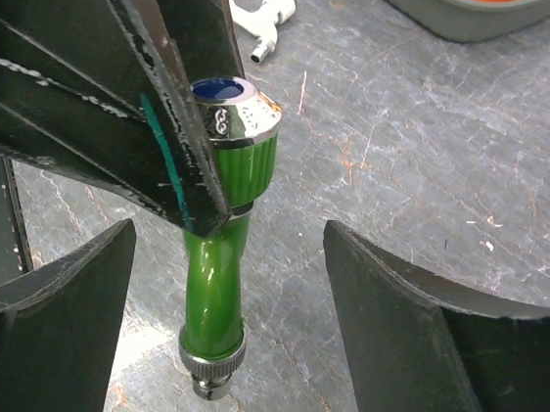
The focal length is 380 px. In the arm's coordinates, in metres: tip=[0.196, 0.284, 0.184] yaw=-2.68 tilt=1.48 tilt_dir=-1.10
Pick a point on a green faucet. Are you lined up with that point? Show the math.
Green faucet: pixel (240, 115)
Spot straight below the gripper: (230, 231)
Error right in the image: about 0.006 m
Error up in the image: about 0.003 m
Image right, in the arm's axes = (cos(yaw), sin(yaw)) = (cos(-2.68), sin(-2.68)) = (-0.895, -0.445)
Image up, in the arm's axes = (-sin(yaw), cos(yaw)) = (0.445, -0.895)
Move = error right * image right + error up * image up = 0.006 * (-0.895, -0.445) + 0.003 * (0.445, -0.895) = (-0.004, -0.005) m
Goal = tip + move = (0.196, 0.284) + (-0.004, -0.005) = (0.192, 0.279) m
Distance to move = sqrt((-0.004)^2 + (-0.005)^2) = 0.006 m
Lined up (within 0.02 m)? 0.006 < 0.02, so yes
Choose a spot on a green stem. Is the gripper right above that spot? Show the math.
Green stem: pixel (213, 324)
Spot straight below the gripper: (230, 231)
Error right in the image: about -0.005 m
Error up in the image: about -0.038 m
Image right, in the arm's axes = (cos(yaw), sin(yaw)) = (cos(-2.68), sin(-2.68)) = (-0.895, -0.445)
Image up, in the arm's axes = (-sin(yaw), cos(yaw)) = (0.445, -0.895)
Move = error right * image right + error up * image up = -0.005 * (-0.895, -0.445) + (-0.038) * (0.445, -0.895) = (-0.012, 0.036) m
Goal = tip + move = (0.196, 0.284) + (-0.012, 0.036) = (0.184, 0.320) m
Distance to move = sqrt((-0.012)^2 + 0.036^2) = 0.038 m
Lined up (within 0.02 m)? 0.038 >= 0.02, so no
